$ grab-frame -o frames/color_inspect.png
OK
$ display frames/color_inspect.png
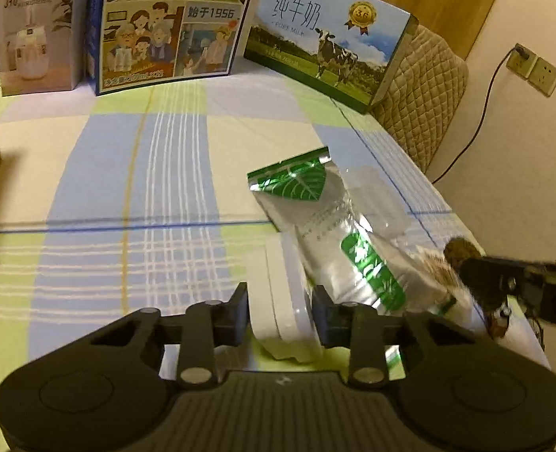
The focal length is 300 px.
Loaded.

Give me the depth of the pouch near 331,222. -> 21.3 cm
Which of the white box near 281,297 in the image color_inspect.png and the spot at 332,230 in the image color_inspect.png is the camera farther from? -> the spot at 332,230 in the image color_inspect.png
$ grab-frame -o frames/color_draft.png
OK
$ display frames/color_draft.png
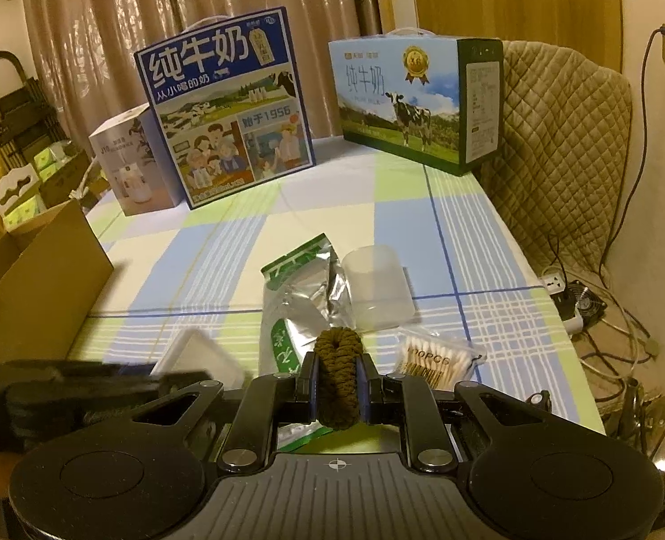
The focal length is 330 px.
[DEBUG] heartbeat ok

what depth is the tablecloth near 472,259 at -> 32.3 cm
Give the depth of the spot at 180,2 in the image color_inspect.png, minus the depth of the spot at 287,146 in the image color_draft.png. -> -22.5 cm
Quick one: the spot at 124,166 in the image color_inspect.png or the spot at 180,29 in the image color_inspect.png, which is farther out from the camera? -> the spot at 180,29 in the image color_inspect.png
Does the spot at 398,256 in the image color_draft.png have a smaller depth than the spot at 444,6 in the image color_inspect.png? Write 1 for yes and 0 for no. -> 1
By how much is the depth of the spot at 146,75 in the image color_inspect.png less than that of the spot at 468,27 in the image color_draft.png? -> 13.1 cm
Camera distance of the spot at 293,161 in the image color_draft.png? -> 53.0 cm
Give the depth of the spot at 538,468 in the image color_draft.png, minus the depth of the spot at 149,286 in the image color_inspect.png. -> -13.5 cm
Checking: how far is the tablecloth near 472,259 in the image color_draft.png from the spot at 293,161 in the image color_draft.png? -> 33.8 cm
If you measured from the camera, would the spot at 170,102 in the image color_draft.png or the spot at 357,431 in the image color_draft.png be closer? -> the spot at 357,431 in the image color_draft.png
